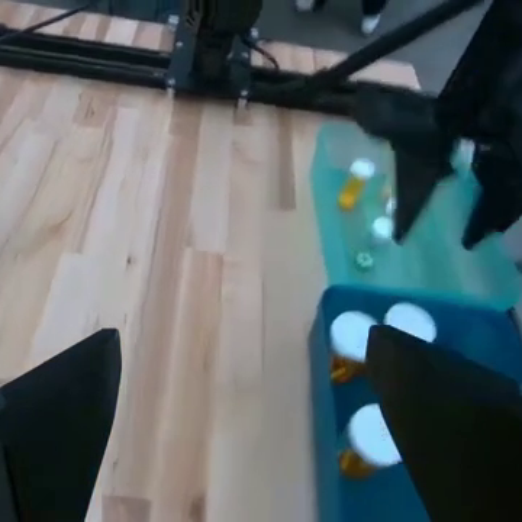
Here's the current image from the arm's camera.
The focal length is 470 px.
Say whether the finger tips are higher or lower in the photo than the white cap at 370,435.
higher
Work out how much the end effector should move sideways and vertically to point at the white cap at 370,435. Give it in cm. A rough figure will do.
12 to the right; 19 down
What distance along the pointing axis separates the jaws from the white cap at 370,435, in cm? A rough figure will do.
20
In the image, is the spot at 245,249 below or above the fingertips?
above
